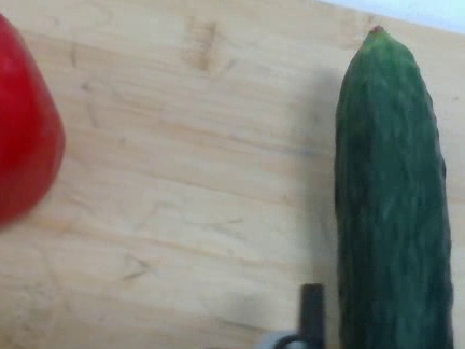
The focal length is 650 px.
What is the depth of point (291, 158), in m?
0.258
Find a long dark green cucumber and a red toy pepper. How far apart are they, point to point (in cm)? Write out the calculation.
Long dark green cucumber: at (393, 219), depth ≈ 20.1 cm
Red toy pepper: at (0, 122), depth ≈ 19.2 cm
Offset across the image ≈ 11.9 cm
Depth offset = 20.1 - 19.2 = 0.9 cm
Total distance = √(offset across the image² + depth offset²) = √(11.9² + 0.9²) = 11.9 cm
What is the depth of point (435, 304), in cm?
19.6
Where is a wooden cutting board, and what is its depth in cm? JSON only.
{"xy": [161, 229], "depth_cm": 24.5}
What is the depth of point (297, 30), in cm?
27.4
